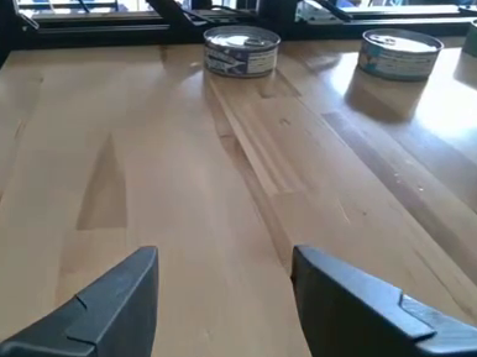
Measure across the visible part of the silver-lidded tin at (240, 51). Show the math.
Real span ≈ 8.0 cm
Endpoints: (204, 51), (277, 51)
Apparent span = 277 - 204 = 73 px
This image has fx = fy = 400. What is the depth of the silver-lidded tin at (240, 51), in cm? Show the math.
Depth = focal length * real span / apparent span = 400 * 8.0 / 73 = 43.8 cm
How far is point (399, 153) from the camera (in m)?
0.321
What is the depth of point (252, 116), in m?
0.368
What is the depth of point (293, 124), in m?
0.356
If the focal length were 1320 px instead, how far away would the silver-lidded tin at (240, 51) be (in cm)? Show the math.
Depth = focal length * real span / apparent span = 1320 * 8.0 / 73 = 144.7 cm
